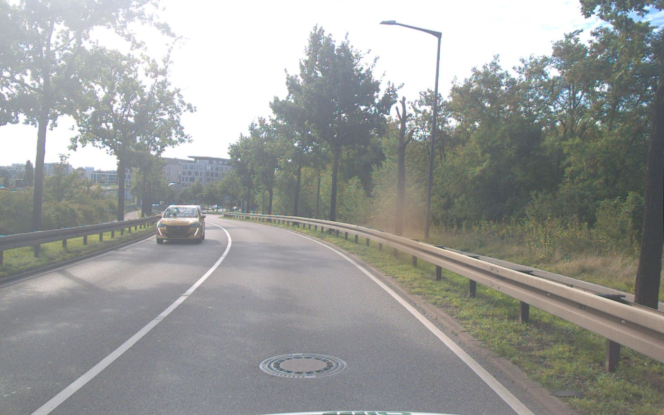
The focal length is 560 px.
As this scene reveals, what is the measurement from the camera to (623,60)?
18.9ft

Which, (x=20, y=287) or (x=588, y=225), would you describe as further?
(x=588, y=225)

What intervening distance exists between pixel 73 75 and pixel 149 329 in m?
10.9

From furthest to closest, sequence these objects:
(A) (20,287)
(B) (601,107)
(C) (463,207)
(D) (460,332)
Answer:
(C) (463,207), (B) (601,107), (A) (20,287), (D) (460,332)

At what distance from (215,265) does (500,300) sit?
7.99m

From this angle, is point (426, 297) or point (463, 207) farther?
point (463, 207)

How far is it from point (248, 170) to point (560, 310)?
5026 cm

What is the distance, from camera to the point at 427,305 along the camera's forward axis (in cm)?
839

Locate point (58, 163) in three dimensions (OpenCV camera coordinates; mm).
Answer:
(-21620, -3000, 43363)

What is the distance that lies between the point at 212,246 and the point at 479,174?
19.5m

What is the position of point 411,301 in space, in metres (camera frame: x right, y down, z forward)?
(1.19, 1.49, 9.00)

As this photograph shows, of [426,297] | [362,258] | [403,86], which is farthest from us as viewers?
[403,86]

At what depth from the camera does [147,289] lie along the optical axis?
10209 mm

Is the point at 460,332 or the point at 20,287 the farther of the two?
the point at 20,287

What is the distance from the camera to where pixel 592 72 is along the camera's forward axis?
2785cm

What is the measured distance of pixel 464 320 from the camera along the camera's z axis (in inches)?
287

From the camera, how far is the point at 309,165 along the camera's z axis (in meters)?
41.1

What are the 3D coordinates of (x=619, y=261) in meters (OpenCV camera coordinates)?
(6.84, 1.32, 13.51)

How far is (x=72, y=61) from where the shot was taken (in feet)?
50.3

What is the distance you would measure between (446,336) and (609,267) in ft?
26.3

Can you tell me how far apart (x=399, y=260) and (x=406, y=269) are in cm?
166

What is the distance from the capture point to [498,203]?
33710mm

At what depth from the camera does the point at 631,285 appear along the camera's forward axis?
11037 millimetres
